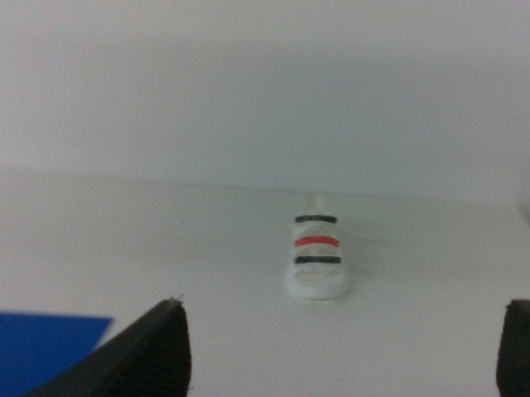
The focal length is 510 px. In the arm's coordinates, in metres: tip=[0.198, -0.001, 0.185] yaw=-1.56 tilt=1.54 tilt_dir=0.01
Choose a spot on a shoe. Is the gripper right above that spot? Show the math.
Shoe: at (318, 258)
Spot straight below the gripper: below the image
Error right in the image ~ -0.009 m
Error up in the image ~ 0.292 m
Image right, in the arm's axes = (cos(yaw), sin(yaw)) = (cos(-1.56), sin(-1.56)) = (0.011, -1.000)
Image up, in the arm's axes = (-sin(yaw), cos(yaw)) = (1.000, 0.011)
Move = error right * image right + error up * image up = -0.009 * (0.011, -1.000) + 0.292 * (1.000, 0.011) = (0.292, 0.012) m
New position = tip + move = (0.198, -0.001) + (0.292, 0.012) = (0.490, 0.011) m
Length of the move = sqrt(0.292**2 + 0.012**2) = 0.292 m
Lined up (within 0.02 m)? 0.292 >= 0.02, so no
